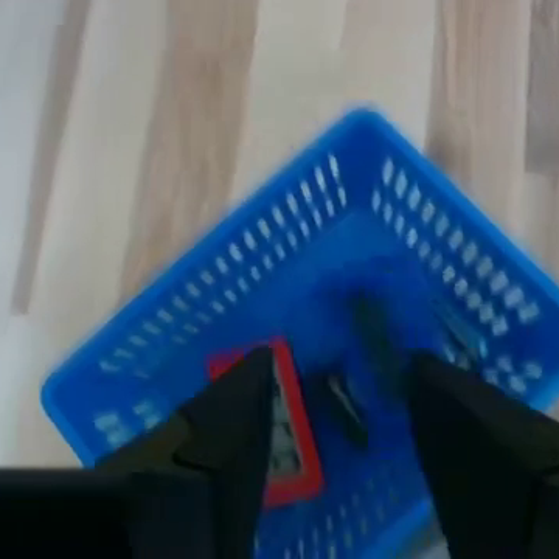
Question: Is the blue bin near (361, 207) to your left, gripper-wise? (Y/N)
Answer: N.

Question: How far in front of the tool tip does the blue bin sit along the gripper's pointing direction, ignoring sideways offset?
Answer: Roughly 12.7 centimeters ahead of the tips.

